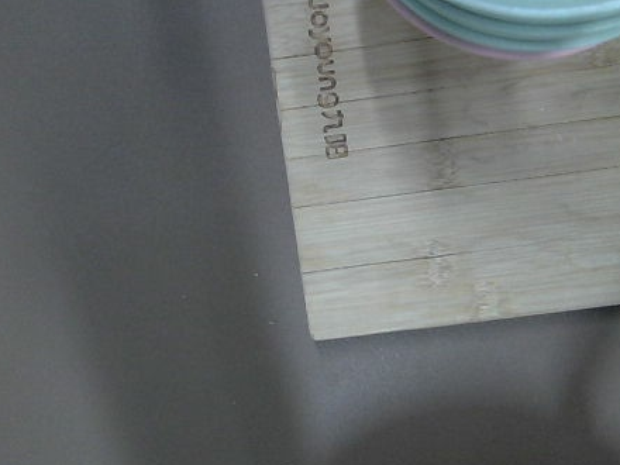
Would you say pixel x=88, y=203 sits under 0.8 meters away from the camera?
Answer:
Yep.
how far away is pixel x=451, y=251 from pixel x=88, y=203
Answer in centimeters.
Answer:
It's about 17.7 centimeters.
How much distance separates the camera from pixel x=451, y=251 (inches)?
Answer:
Maybe 11.7 inches.
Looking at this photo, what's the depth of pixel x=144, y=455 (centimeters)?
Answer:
Its depth is about 34.0 centimeters.
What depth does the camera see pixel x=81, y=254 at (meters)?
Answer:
Its depth is about 0.327 meters.
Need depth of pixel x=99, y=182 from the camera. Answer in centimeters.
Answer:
It's about 32.1 centimeters away.
